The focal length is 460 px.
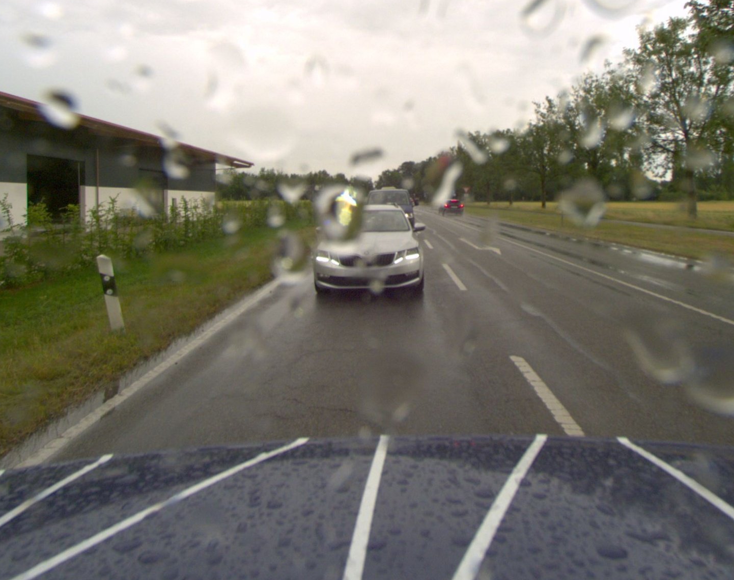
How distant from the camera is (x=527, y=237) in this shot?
1819cm

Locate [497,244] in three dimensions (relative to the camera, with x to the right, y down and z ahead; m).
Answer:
(4.30, -1.50, 14.98)

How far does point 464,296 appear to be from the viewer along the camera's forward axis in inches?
304

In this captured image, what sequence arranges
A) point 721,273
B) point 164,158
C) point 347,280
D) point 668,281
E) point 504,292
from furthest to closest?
point 164,158 > point 721,273 > point 668,281 > point 504,292 > point 347,280

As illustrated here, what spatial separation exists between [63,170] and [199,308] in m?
72.1

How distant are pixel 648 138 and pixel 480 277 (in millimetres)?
22065

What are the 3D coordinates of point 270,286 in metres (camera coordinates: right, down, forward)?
(-1.90, -0.12, 9.47)

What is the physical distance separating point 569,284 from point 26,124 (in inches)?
1396

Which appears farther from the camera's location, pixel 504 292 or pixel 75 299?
pixel 75 299

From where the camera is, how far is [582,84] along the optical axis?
3843 cm

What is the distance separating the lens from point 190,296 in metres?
8.53

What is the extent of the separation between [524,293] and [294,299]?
151 inches

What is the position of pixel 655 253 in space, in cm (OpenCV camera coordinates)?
(832, -106, 1300)

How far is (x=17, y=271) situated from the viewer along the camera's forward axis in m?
9.64

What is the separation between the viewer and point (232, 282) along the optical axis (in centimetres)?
895

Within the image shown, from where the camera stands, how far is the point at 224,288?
852 cm

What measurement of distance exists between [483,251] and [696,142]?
20.7 m

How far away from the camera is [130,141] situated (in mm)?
41937

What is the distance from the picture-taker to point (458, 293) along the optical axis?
26.3 ft

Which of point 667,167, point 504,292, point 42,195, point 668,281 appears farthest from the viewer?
point 42,195

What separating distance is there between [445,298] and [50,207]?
59415 millimetres

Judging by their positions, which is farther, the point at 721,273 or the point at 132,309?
the point at 721,273
